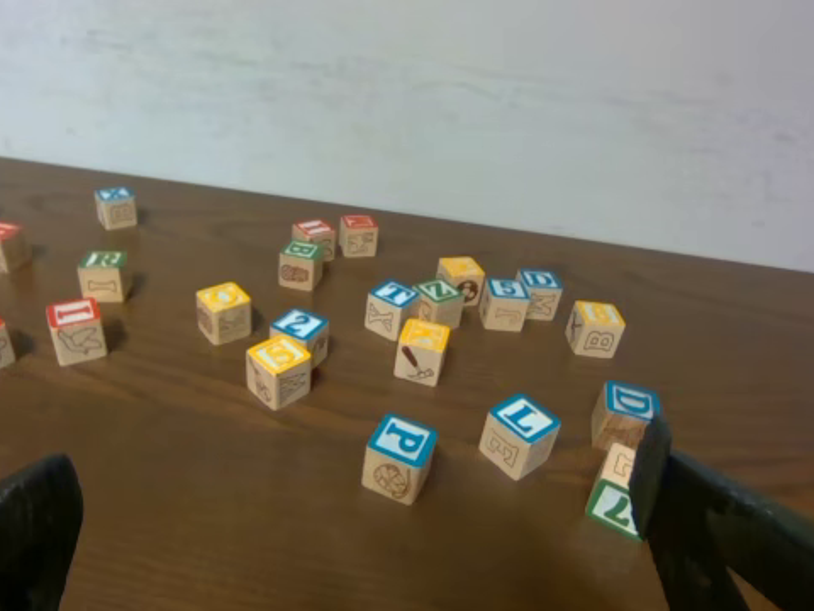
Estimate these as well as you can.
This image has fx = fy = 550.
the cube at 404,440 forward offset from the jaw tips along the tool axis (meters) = 0.162
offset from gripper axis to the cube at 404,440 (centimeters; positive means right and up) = (2.6, -11.5)
